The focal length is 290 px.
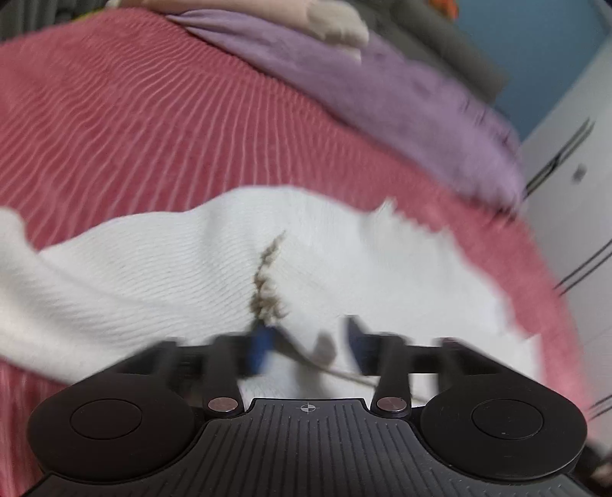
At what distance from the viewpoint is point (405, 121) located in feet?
1.58

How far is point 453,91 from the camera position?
73.2 centimetres

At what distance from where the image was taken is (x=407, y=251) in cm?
28.7

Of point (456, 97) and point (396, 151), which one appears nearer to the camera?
point (396, 151)

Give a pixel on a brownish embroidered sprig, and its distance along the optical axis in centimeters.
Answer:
[267, 283], 15.6 centimeters

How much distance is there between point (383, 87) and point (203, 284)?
0.50 meters

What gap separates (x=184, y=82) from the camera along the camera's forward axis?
29.5cm

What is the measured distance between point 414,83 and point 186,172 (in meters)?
0.68

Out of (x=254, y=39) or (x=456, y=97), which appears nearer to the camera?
(x=254, y=39)

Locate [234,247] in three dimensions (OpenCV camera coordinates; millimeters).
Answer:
(-44, -4, 170)

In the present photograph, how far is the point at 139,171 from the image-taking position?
0.18m

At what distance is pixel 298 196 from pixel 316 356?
0.14 metres

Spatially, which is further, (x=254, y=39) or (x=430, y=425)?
(x=254, y=39)

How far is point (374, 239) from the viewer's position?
0.27 meters

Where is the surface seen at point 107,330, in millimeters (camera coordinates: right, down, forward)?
(-84, 32, 97)

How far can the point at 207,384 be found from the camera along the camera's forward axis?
6.9cm

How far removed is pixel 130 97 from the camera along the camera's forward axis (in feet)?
0.74

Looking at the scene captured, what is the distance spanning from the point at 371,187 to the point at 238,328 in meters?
0.28
